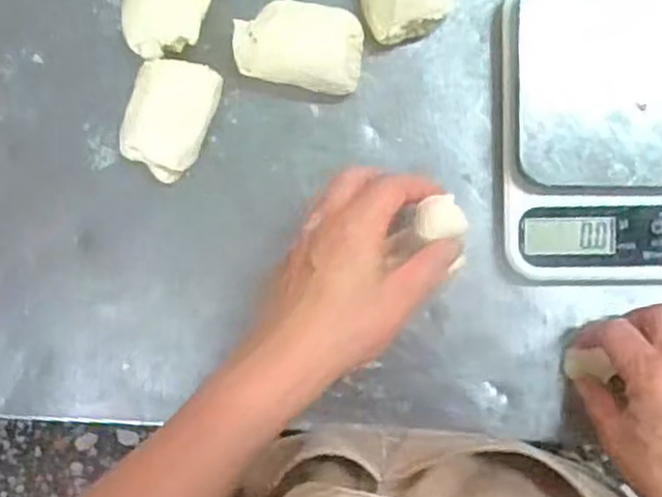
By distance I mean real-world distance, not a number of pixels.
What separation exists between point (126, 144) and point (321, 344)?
19.6cm

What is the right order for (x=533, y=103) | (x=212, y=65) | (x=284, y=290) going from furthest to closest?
(x=212, y=65), (x=533, y=103), (x=284, y=290)

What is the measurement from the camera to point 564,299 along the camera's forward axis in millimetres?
484

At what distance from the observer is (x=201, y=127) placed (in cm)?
48.2

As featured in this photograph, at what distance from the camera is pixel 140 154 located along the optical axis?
481mm

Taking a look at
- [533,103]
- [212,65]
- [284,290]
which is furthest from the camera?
[212,65]

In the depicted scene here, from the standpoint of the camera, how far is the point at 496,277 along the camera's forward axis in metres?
0.49

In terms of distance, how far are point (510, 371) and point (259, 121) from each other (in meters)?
0.22

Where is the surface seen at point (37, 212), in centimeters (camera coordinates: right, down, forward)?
(-19.3, -2.4, 51.8)

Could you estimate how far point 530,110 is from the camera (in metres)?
0.45

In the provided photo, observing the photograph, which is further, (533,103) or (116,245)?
(116,245)

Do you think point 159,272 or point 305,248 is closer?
point 305,248

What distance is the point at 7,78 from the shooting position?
519mm

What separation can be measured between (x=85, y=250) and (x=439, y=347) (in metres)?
0.24

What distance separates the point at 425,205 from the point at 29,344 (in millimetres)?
284

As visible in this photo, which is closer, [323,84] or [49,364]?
[323,84]

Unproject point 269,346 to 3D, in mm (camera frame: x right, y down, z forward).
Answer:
(-29, 46, 370)

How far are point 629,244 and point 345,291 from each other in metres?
0.19

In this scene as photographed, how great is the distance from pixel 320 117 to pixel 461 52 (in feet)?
0.32

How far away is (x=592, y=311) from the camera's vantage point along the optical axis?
48.6 cm

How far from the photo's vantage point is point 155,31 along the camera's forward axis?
48.1 centimetres

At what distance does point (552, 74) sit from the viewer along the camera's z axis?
1.482 ft

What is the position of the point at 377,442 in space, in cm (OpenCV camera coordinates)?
(2.4, 10.0, 40.5)
